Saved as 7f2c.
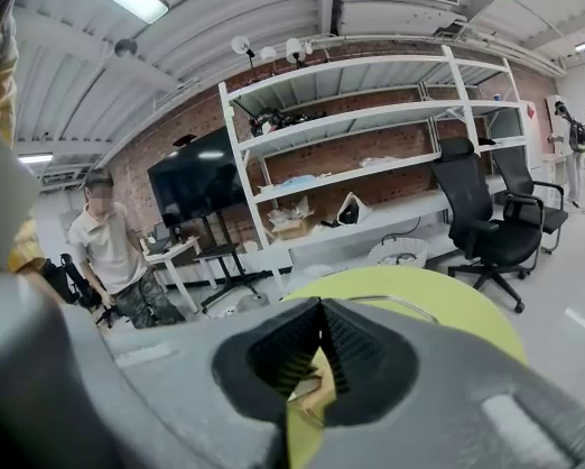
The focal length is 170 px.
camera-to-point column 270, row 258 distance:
1.5m.
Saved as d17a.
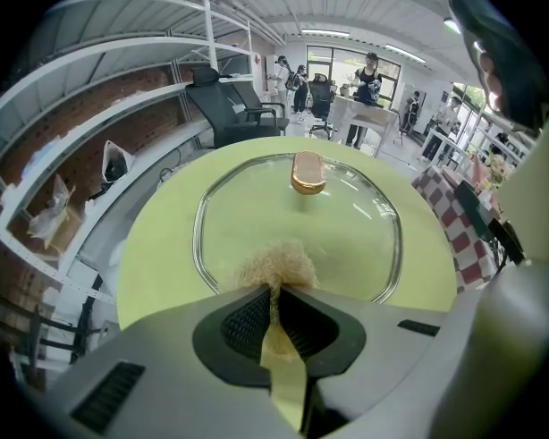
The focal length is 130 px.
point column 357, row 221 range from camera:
0.2m.
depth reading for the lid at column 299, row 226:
0.2m.
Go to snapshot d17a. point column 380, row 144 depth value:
1.4m.
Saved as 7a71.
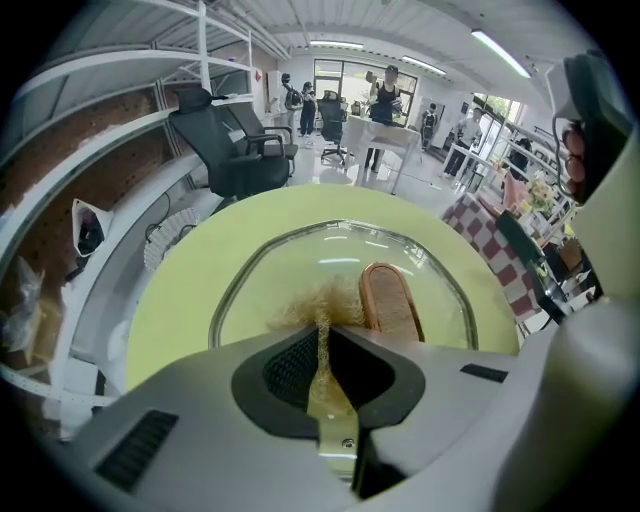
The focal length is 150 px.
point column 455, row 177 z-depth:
2.7m.
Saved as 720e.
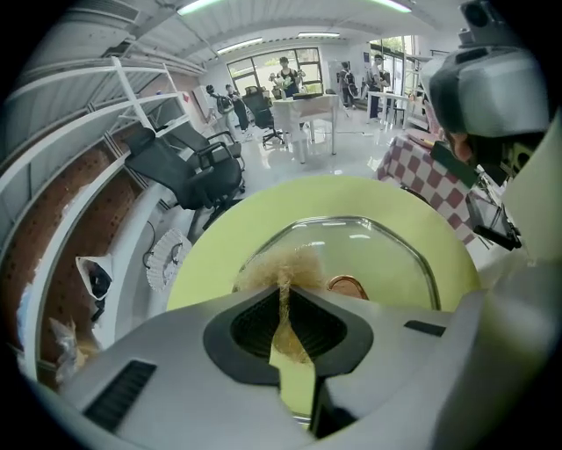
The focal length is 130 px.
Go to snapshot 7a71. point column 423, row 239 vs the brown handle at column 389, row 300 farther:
Point column 423, row 239.
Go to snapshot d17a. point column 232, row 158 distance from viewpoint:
0.3m.
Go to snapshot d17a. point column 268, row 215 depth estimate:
0.2m.
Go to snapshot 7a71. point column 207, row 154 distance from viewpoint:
0.8m.
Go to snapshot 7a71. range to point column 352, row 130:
1.5m.
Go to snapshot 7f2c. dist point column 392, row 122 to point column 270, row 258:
1.9m.
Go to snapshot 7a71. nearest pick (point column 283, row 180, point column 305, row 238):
Point column 305, row 238.
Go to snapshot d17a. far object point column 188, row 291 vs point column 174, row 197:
Point column 174, row 197.
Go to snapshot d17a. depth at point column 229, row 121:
1.1m.
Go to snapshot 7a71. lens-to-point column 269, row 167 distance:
1.1m.
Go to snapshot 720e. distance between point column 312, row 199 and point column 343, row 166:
1.7m.
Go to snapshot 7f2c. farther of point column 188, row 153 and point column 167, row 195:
Point column 167, row 195.
